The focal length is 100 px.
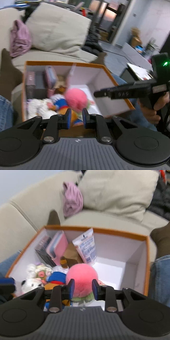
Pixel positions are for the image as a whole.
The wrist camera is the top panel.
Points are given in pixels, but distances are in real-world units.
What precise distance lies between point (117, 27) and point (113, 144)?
11.082 feet

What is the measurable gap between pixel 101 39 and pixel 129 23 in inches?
43.61

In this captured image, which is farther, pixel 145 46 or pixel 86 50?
pixel 145 46

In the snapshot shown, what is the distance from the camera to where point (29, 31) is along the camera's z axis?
449 mm

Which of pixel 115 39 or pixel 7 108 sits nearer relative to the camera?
pixel 7 108

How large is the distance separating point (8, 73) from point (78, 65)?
28.7 centimetres

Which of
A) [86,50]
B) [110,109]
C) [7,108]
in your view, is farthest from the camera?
[86,50]

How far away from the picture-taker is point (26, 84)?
0.754ft

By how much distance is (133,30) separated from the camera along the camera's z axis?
2.313 meters

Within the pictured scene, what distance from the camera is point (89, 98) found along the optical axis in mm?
401

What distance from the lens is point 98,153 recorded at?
0.046m

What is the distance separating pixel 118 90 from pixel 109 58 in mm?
1963

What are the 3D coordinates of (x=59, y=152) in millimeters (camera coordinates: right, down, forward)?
(-14, 39, 45)

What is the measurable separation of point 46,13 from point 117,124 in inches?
28.52

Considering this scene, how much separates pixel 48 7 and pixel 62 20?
0.617ft

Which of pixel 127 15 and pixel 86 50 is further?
pixel 127 15

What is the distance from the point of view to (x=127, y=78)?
3.088 ft

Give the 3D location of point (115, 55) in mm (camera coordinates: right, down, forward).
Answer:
(768, -736, 2278)

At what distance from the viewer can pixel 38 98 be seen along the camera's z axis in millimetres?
272

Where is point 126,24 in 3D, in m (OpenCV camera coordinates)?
(1.293, -1.842, 2.357)

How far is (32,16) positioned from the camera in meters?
0.463

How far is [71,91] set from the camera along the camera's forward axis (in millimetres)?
306

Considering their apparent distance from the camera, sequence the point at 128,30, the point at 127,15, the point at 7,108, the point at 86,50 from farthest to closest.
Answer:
the point at 128,30 → the point at 127,15 → the point at 86,50 → the point at 7,108
